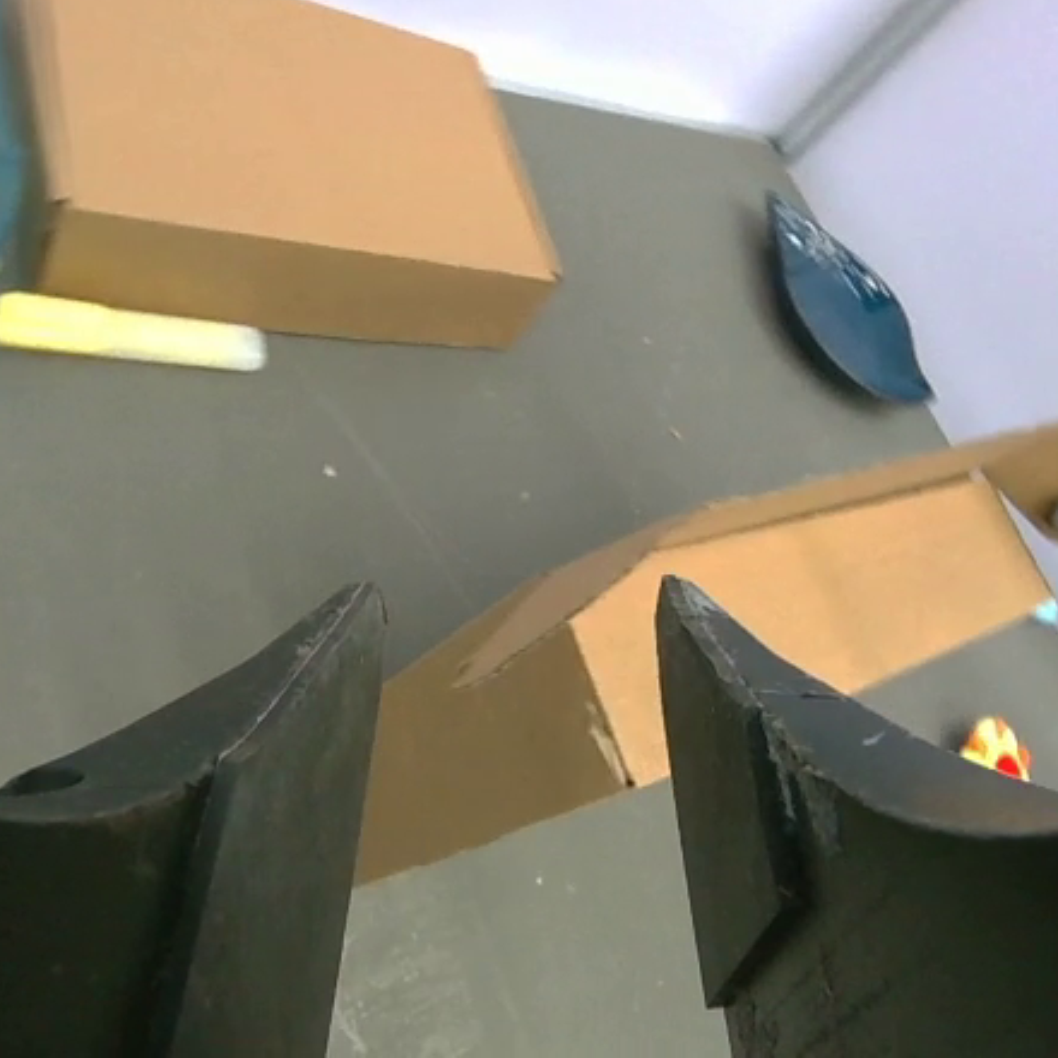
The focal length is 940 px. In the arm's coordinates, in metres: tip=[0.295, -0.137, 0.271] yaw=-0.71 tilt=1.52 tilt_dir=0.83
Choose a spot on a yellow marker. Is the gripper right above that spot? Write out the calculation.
Yellow marker: pixel (25, 318)
Spot straight below the gripper: (157, 911)
Offset right in the image ≈ -0.109 m
Offset up in the image ≈ 0.215 m
Image right, in the arm's axes = (cos(yaw), sin(yaw)) = (cos(-0.71), sin(-0.71)) = (0.758, -0.652)
Image up, in the arm's axes = (-sin(yaw), cos(yaw)) = (0.652, 0.758)
Move = offset right × image right + offset up × image up = -0.109 × (0.758, -0.652) + 0.215 × (0.652, 0.758) = (0.058, 0.234) m
Goal = tip + move = (0.295, -0.137) + (0.058, 0.234) = (0.353, 0.097) m
Length of the move = √(0.058² + 0.234²) = 0.241 m
Lined up (within 0.02 m)? 0.241 ≥ 0.02, so no
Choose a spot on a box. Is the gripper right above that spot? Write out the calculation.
Box: pixel (275, 162)
Spot straight below the gripper: (157, 911)
Offset right in the image ≈ -0.033 m (measured parallel to the ground, though from here the point appears right of the landing spot)
Offset up in the image ≈ 0.317 m
Image right, in the arm's axes = (cos(yaw), sin(yaw)) = (cos(-0.71), sin(-0.71)) = (0.758, -0.652)
Image up, in the arm's axes = (-sin(yaw), cos(yaw)) = (0.652, 0.758)
Move = offset right × image right + offset up × image up = -0.033 × (0.758, -0.652) + 0.317 × (0.652, 0.758) = (0.182, 0.262) m
Goal = tip + move = (0.295, -0.137) + (0.182, 0.262) = (0.477, 0.125) m
Length of the move = √(0.182² + 0.262²) = 0.319 m
Lined up (within 0.02 m)? 0.319 ≥ 0.02, so no
